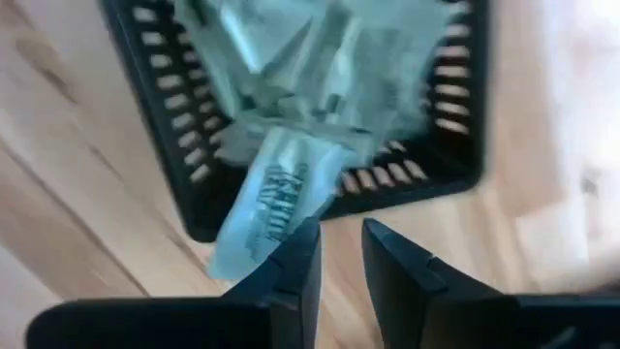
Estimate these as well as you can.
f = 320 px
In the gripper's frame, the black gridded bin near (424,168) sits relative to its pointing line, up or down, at 1.2 cm up.
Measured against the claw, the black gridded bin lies right.
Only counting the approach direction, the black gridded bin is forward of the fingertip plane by 2.8 cm.
